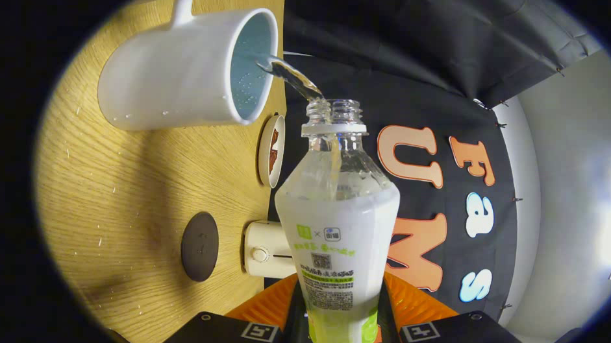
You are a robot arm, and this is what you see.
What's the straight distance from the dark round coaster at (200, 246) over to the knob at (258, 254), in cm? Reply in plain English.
Roughly 15.2 cm.

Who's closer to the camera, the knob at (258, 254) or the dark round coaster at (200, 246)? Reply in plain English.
Closer: the dark round coaster

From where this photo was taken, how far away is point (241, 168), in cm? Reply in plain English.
Approximately 35.9 cm.

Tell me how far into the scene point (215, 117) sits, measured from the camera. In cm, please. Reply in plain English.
That's 9.0 cm.

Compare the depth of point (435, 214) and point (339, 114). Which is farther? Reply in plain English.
Point (435, 214) lies farther out.

